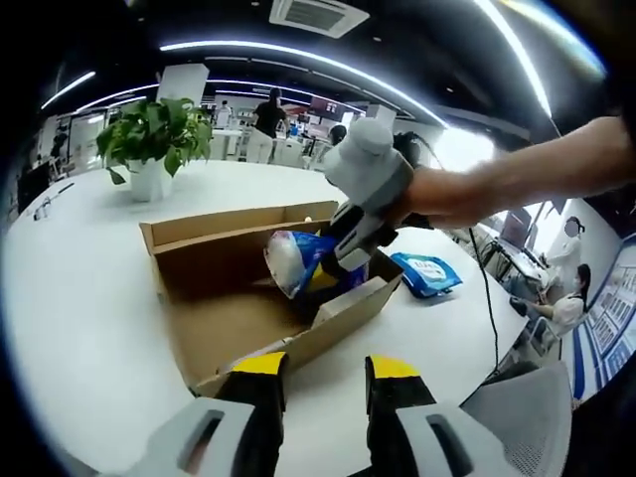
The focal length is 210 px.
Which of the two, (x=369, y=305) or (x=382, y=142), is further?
(x=369, y=305)

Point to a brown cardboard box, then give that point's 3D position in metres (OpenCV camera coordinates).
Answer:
(248, 298), at (-0.110, 0.055, 0.274)

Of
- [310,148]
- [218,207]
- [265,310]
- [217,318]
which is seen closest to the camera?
[217,318]

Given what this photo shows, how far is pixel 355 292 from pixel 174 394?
0.243 metres

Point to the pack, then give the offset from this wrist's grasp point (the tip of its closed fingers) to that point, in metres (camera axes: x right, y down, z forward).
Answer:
(298, 260), offset (-0.030, -0.049, 0.112)

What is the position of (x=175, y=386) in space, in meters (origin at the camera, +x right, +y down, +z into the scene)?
(-0.158, 0.132, 0.144)

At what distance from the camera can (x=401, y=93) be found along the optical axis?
3190 mm

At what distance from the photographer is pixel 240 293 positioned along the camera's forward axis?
0.275 meters

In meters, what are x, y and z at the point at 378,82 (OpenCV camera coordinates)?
(1.030, -3.610, 3.062)

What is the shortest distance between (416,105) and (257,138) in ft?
11.896

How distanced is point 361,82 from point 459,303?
209.32 inches

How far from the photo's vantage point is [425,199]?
6.75 inches

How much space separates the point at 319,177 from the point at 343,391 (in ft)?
3.237

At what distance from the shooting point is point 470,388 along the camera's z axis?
9.08 inches

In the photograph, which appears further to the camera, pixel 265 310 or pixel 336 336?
pixel 265 310

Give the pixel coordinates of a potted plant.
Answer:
(154, 143)

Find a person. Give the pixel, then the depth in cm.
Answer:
(266, 124), 219.3 cm

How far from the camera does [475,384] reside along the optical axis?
238 mm

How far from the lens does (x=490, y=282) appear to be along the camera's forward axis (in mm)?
601

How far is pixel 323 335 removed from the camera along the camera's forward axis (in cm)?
19.7

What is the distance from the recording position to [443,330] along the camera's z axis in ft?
1.092
